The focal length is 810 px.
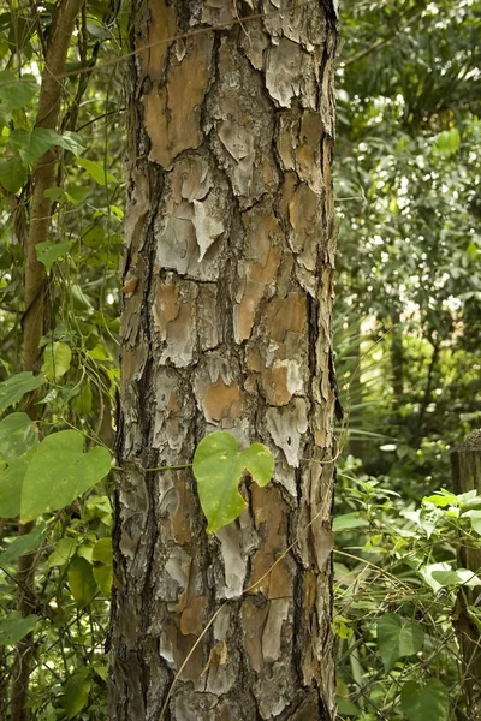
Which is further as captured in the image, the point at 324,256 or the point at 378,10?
the point at 378,10

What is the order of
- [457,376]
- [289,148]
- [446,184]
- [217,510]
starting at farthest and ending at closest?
[457,376] → [446,184] → [289,148] → [217,510]

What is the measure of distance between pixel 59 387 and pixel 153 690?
469 mm

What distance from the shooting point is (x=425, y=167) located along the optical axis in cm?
392

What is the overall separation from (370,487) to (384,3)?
3615 millimetres

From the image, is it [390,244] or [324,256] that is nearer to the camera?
[324,256]

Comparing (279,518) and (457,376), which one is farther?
(457,376)

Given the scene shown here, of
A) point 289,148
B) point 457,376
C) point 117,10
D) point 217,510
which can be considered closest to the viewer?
point 217,510

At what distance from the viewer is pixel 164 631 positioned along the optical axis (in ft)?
3.29

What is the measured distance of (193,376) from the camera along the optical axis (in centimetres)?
101

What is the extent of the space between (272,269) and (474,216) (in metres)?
3.68

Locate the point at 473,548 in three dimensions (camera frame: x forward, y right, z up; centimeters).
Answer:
(131, 38, -31)

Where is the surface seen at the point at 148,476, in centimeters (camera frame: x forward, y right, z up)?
(103, -12, -15)

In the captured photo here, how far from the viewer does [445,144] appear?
3.93 metres

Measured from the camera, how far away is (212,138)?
1009 mm

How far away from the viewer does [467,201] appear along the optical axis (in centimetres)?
428

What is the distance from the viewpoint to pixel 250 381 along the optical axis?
100cm

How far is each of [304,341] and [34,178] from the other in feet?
2.17

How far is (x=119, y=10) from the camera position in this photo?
1.26 meters

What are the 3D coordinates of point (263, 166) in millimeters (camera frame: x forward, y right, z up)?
(1015, 30, 245)

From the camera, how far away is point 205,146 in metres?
1.01

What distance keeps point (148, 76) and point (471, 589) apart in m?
0.92

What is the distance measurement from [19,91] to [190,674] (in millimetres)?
819
